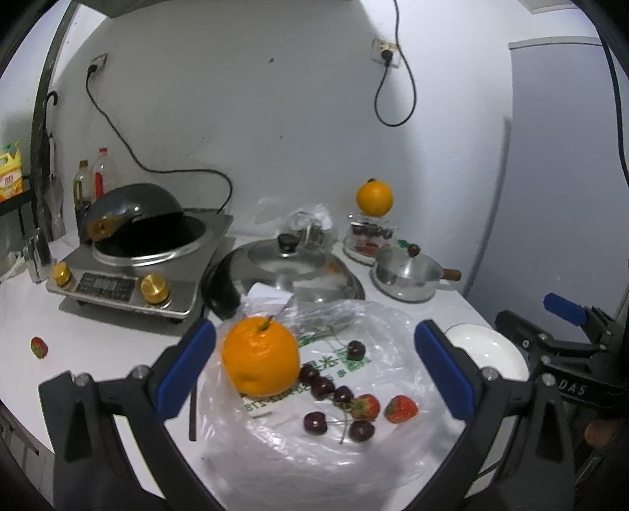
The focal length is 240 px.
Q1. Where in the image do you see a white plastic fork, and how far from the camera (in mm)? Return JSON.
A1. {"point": null, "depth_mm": null}

